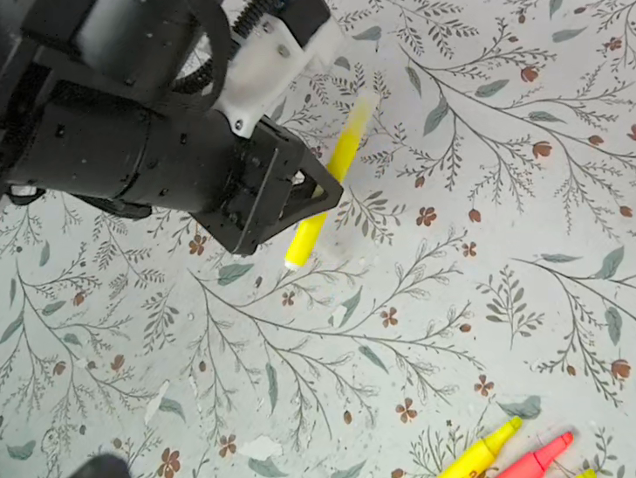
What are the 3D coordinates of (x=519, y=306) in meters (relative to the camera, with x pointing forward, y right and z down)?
(0.400, 0.142, 0.044)

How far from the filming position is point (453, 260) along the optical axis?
17.11 inches

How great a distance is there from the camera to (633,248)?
1.244 ft

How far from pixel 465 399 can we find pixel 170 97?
256mm

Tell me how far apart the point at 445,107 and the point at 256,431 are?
0.923 ft

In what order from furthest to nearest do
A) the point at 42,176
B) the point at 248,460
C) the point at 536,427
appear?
the point at 248,460 → the point at 536,427 → the point at 42,176

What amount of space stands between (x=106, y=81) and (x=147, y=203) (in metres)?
0.074

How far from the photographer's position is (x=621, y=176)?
0.403 metres

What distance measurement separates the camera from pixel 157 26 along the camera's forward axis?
24.2 centimetres

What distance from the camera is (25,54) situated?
0.238 m

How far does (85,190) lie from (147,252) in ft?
0.916

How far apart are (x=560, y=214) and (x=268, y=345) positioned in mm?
240

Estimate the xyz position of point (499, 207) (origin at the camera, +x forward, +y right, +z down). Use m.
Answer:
(0.435, 0.141, -0.023)

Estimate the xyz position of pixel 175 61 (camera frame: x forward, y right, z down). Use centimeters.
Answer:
(25.8, -5.9, -7.2)

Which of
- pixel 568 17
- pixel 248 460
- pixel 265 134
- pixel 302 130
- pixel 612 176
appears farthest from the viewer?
pixel 302 130

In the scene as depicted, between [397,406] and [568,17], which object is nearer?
[397,406]

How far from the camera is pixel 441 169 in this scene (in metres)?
0.470

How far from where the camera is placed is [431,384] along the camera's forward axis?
407 millimetres

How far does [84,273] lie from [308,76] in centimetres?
26.7

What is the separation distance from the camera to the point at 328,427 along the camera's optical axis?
16.79 inches

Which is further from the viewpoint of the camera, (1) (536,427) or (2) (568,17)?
(2) (568,17)

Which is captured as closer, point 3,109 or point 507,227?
point 3,109

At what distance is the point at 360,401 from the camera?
0.424 metres
